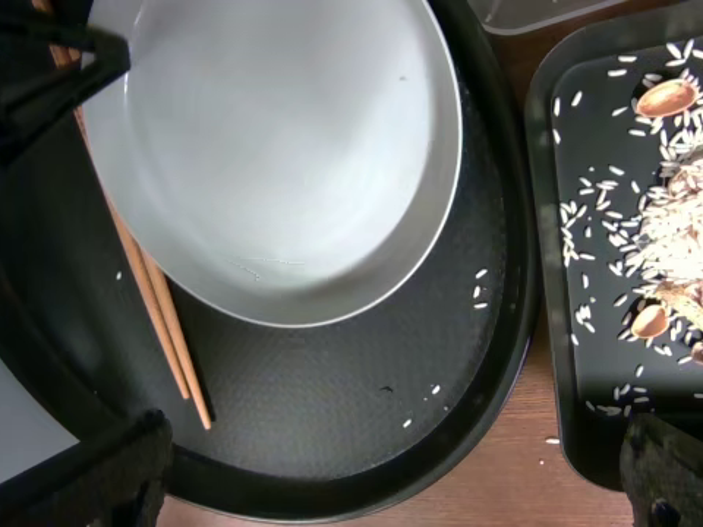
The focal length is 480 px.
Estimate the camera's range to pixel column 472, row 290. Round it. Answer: ~23 centimetres
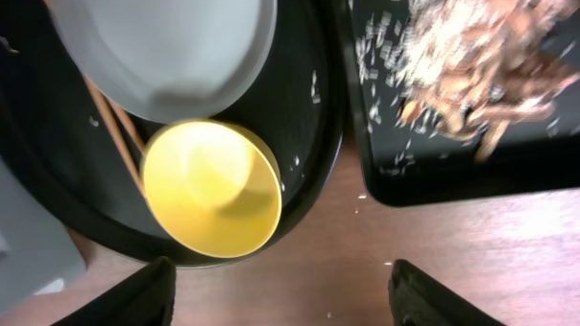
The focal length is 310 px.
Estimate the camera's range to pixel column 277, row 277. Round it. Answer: ~33 centimetres
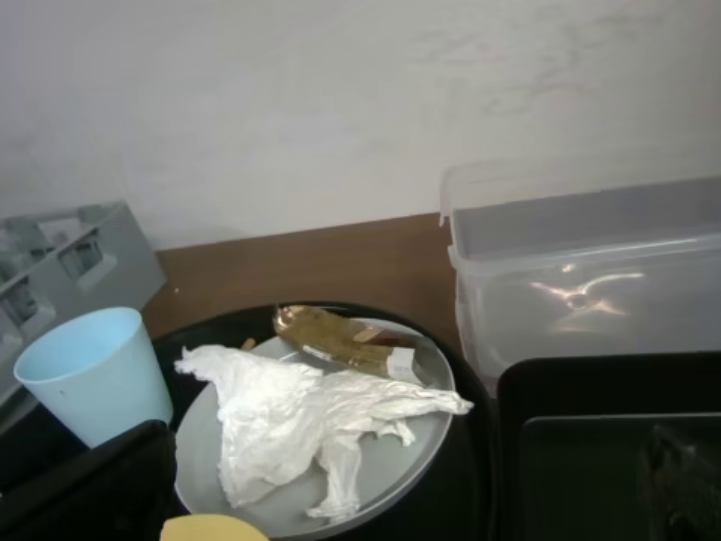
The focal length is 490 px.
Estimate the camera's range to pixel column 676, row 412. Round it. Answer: ~28 centimetres
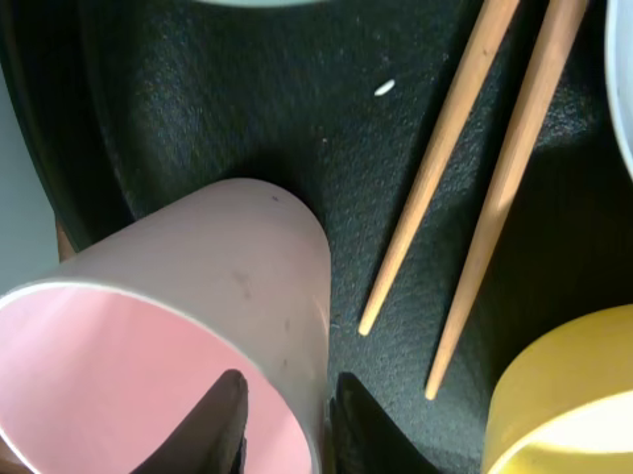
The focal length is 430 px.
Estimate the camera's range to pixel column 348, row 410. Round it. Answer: ~8 centimetres
